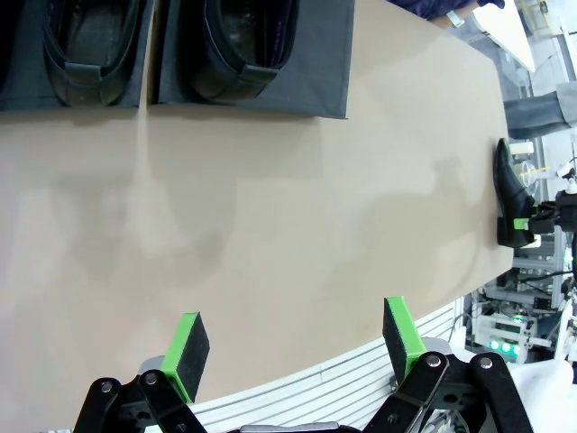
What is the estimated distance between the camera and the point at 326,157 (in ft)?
1.411

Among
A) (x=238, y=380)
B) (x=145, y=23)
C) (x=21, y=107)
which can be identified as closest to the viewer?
(x=21, y=107)

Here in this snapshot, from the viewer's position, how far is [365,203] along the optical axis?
18.40 inches

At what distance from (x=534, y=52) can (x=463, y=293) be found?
4078mm

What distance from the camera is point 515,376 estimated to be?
23.32 inches

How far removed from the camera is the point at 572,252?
67.20 inches

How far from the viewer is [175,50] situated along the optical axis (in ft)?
0.850

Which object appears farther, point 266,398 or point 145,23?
point 266,398

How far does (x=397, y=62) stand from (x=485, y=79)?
15.06 inches

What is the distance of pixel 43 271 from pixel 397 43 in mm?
623

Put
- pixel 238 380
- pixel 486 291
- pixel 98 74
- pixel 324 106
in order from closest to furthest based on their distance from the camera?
pixel 98 74, pixel 324 106, pixel 238 380, pixel 486 291

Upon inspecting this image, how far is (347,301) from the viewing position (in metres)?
0.457

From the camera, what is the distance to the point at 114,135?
295mm

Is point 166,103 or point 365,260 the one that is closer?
point 166,103

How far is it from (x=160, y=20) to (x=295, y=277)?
0.356 metres

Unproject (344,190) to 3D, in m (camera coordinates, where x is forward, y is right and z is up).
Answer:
(0.447, 0.077, 0.043)

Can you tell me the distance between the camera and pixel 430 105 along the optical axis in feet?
1.809

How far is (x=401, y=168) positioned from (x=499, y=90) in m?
0.552

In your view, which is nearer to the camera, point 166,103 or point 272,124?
point 166,103

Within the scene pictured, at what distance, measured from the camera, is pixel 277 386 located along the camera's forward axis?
1.828 ft

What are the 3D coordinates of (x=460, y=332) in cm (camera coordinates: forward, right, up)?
(85.5, 51.5, -33.3)

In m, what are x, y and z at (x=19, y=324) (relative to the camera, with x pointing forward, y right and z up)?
(0.243, -0.280, -0.106)

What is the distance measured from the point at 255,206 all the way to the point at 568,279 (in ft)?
8.259
